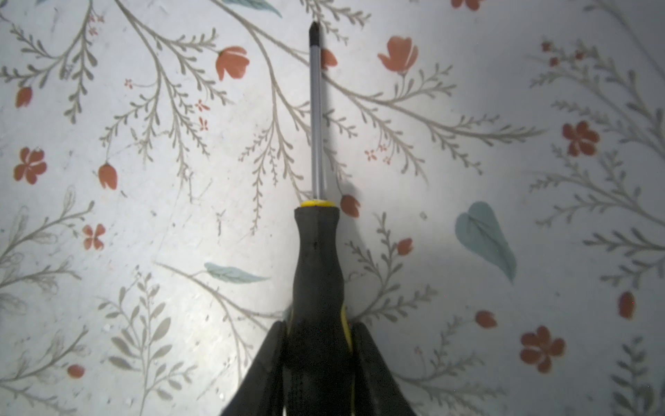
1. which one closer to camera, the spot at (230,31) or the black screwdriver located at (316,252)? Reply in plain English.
That would be the black screwdriver located at (316,252).
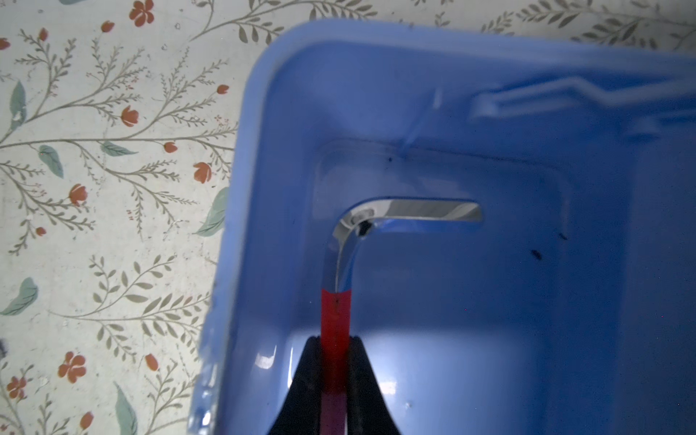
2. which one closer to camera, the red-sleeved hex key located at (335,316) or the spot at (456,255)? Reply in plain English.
That would be the red-sleeved hex key located at (335,316).
